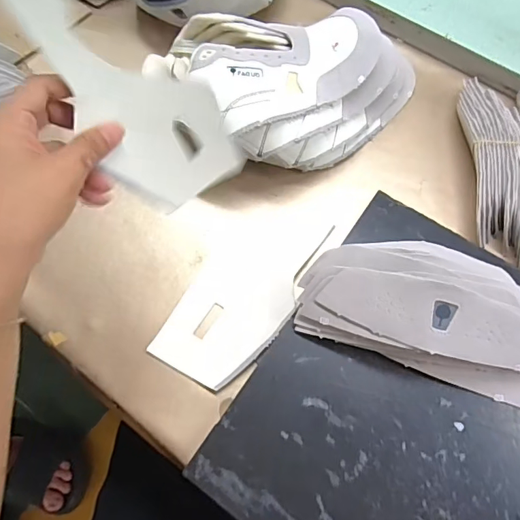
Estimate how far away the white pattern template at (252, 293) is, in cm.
44.0
